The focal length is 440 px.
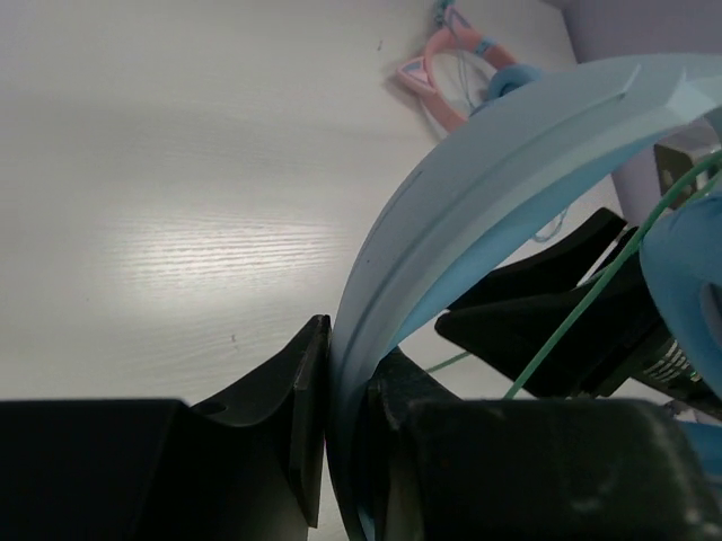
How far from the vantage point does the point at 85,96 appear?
33.3 cm

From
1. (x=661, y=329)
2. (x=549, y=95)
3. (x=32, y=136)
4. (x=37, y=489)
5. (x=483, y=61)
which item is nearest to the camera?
(x=37, y=489)

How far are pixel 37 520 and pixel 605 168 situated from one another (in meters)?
0.10

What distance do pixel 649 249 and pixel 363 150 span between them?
356mm

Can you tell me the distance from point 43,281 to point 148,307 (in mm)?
66

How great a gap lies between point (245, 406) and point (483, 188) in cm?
5.9

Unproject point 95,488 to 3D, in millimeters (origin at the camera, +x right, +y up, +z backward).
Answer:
(-18, -14, -30)

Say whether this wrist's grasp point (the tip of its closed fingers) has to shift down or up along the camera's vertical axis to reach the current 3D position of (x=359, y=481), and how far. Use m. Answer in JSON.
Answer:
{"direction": "down", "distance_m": 0.032}

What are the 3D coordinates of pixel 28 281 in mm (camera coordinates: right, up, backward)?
(-219, -3, -285)

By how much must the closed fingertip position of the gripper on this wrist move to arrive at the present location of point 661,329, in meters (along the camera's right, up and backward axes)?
(0.160, -0.011, -0.077)

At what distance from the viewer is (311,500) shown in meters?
0.09

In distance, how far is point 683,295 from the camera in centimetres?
14.3

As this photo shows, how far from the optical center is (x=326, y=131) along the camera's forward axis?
1.470ft

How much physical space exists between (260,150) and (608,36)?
68.8 centimetres

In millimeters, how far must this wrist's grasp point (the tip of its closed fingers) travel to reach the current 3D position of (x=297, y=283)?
245

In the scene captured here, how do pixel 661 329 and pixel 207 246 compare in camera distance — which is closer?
pixel 661 329

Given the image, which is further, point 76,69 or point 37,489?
point 76,69

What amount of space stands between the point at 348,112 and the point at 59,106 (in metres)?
0.26

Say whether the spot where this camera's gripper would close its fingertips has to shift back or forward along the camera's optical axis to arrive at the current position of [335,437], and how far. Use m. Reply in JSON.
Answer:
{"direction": "back", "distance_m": 0.046}

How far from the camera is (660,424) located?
3.3cm

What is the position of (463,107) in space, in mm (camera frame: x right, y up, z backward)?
(128, 220, -571)

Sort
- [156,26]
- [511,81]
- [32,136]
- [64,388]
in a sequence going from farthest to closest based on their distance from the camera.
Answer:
1. [511,81]
2. [156,26]
3. [32,136]
4. [64,388]

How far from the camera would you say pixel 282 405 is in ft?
0.23

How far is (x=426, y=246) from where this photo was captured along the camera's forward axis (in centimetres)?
8.9

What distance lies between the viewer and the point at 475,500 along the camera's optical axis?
2.9 centimetres

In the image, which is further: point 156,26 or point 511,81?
point 511,81

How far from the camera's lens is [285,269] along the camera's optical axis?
38.5 centimetres
